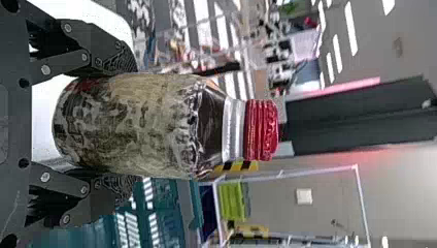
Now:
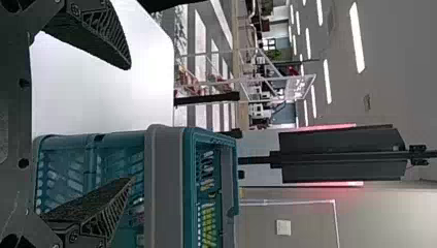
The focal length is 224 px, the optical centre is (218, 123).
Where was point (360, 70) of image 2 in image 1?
[387, 11]
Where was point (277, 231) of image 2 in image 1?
[298, 201]
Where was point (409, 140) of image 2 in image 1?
out of view
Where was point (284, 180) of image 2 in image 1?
[296, 152]
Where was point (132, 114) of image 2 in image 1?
hidden
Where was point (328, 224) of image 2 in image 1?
[352, 190]
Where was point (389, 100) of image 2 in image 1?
[426, 41]
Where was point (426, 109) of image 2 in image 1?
out of view
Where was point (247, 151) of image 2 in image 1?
hidden
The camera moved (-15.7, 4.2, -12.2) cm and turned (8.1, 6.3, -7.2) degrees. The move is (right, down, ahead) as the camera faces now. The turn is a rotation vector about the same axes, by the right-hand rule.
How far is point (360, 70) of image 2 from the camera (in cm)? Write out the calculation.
Match in image 1: (387, 11)
Lens distortion: small
With the camera's turn undone = (387, 11) rotated by (-8.1, -6.3, 7.2) degrees = (353, 72)
Parallax in x = 353 - 360 = -7 px, too small to triangulate
Estimated depth ≈ 391.1 cm
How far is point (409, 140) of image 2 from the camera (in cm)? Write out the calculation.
Match in image 1: out of view, so can't triangulate
Estimated depth ≈ 264.4 cm
